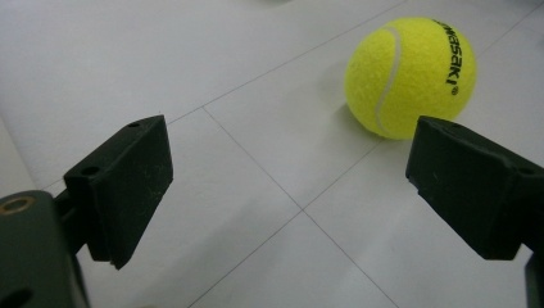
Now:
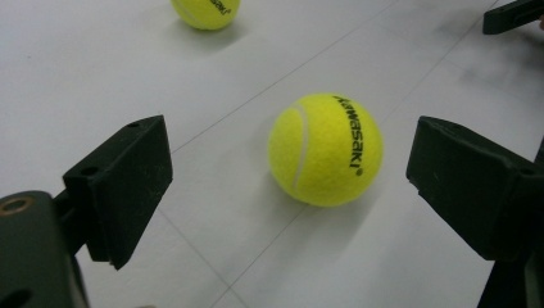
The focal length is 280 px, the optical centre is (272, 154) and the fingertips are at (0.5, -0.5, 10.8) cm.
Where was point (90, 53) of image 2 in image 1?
out of view
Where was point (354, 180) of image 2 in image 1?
[448, 99]
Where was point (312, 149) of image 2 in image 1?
[406, 62]
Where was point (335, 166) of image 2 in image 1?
[430, 80]
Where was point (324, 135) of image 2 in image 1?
[420, 47]
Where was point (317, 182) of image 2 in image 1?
[408, 100]
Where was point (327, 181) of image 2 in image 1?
[420, 98]
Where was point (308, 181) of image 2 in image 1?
[398, 98]
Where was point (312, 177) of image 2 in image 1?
[403, 93]
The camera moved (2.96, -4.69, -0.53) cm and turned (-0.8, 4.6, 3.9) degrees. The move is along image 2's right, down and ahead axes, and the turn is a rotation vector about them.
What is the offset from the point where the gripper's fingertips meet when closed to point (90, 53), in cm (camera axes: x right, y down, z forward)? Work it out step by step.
In image 1: out of view, so can't triangulate
Depth: about 24.7 cm
Right of the camera: about -16.2 cm
Down from the camera: about -9.0 cm
Offset = (right, down, depth) - fingertips = (-16.2, -9.0, 24.7) - (0.5, -0.5, 10.8) = (-16.7, -8.5, 13.9) cm
Would the fingertips close on that exact spot? no
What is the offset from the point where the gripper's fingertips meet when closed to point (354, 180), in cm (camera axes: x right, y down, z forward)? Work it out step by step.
In image 1: (448, 99)
Lens distortion: small
Without the rotation = (448, 99) rotated by (0.8, -4.6, -3.9) degrees = (415, 87)
Disparity in y = 87 - 180 = -93 px
Pixels from centre = 87 - 154 = -67 px
Depth = (focal length * move down - pixels from centre * move ahead) / disparity = (280 * (-4.69) - (-67) * (-0.53)) / (-93) = (-1313.2 - 35.51) / (-93) = -1348.71 / (-93) = 14.5 cm
Right of the camera = (x - centre x) * depth / focal length = (354 - 272) * 14.5 / 280 = 4.2 cm
Down from the camera = (y - centre y) * depth / focal length = (180 - 154) * 14.5 / 280 = 1.3 cm
Offset = (right, down, depth) - fingertips = (4.2, 1.3, 14.5) - (0.5, -0.5, 10.8) = (3.7, 1.8, 3.7) cm
Would the fingertips close on that exact spot? no
